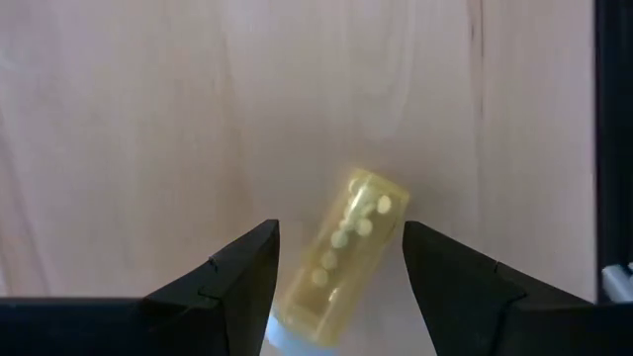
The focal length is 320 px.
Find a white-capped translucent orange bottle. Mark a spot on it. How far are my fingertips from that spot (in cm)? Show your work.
Where the fingertips would meet: pixel (348, 236), depth ≈ 11.0 cm
White-capped translucent orange bottle: pixel (313, 308), depth ≈ 11.2 cm
Ahead = object depth - fingertip depth = 11.2 - 11.0 = 0.2 cm
Right of the fingertips ≈ -1.2 cm
Down from the fingertips ≈ 2.6 cm
Straight-line distance = √(ahead² + right² + down²) = √(0.2² + (-1.2)² + 2.6²) = 2.9 cm
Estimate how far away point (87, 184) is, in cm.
11.0
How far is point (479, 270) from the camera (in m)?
0.071
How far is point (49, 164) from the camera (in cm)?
10.8
